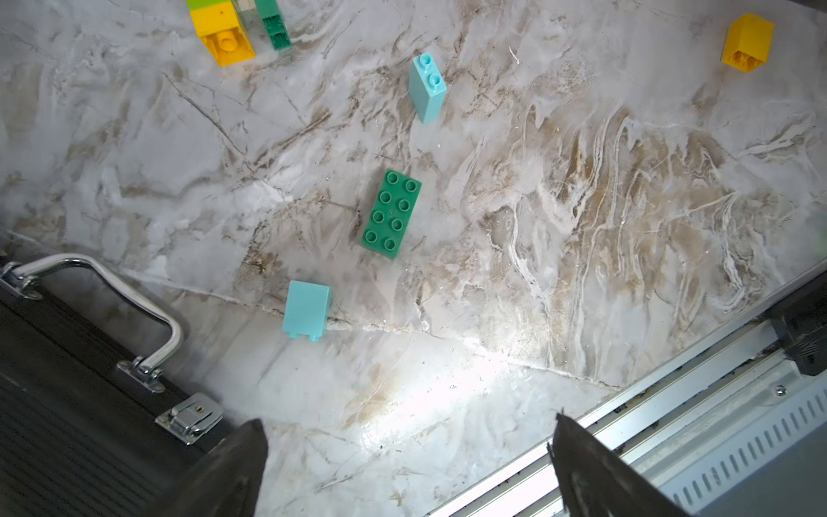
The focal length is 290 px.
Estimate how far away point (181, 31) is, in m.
0.248
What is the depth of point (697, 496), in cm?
27.2
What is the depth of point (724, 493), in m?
0.276
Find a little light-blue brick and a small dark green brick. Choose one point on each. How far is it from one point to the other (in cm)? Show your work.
Little light-blue brick: at (426, 85), depth ≈ 22.9 cm
Small dark green brick: at (389, 218), depth ≈ 24.0 cm
Gap across the image ≈ 10.2 cm
Depth gap = 24.0 − 22.9 = 1.1 cm
Total distance = √(gap across the image² + depth gap²) = √(10.2² + 1.1²) = 10.3 cm
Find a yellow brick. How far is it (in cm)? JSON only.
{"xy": [219, 29], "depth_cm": 22.0}
